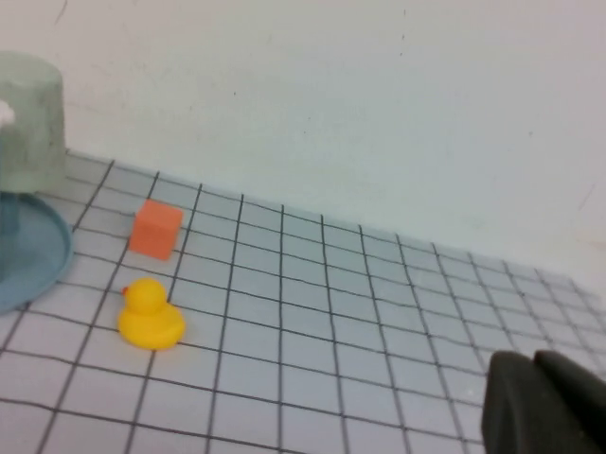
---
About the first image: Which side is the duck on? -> left
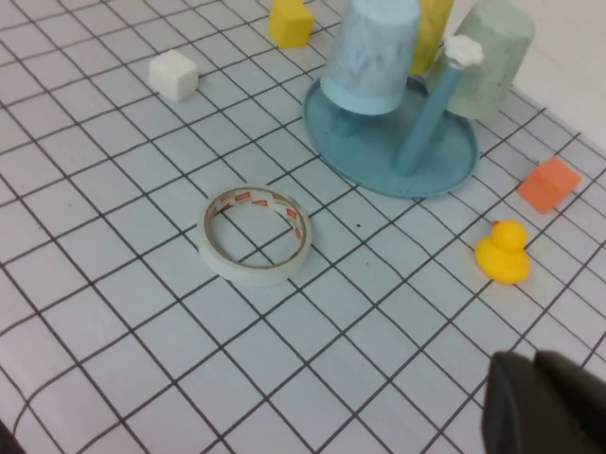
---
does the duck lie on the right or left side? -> right
